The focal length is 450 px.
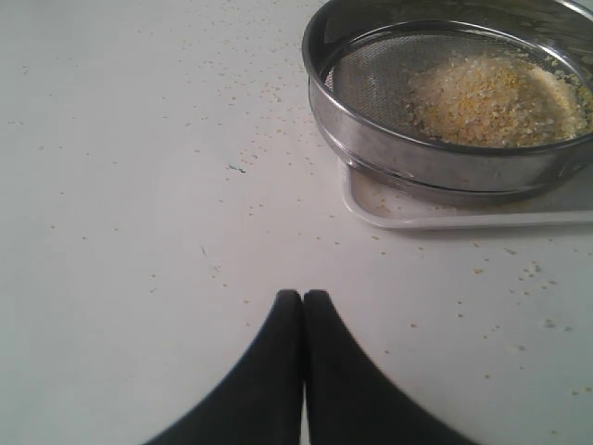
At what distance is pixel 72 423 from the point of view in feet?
0.70

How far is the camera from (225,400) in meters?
0.07

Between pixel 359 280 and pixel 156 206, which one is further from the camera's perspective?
pixel 156 206

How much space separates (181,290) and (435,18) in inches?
11.80

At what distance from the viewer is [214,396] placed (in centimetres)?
7.1

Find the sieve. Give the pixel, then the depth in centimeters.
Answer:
(435, 158), 24.0 centimeters

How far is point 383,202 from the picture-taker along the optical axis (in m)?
0.29

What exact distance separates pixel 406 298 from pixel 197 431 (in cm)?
19.5

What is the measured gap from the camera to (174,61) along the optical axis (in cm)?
41.9

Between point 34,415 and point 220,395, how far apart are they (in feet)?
0.64

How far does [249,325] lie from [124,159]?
0.559ft

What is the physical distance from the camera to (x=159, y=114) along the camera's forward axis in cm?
36.9

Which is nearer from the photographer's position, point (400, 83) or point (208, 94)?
point (400, 83)

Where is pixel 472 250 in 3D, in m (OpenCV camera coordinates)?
(0.100, 0.027, 0.258)

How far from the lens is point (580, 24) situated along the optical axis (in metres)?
0.32

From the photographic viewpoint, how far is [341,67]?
1.189ft

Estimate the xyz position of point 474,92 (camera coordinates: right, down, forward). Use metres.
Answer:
(0.117, -0.072, 0.300)

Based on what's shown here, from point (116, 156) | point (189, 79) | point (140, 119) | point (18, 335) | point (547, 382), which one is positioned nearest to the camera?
point (547, 382)
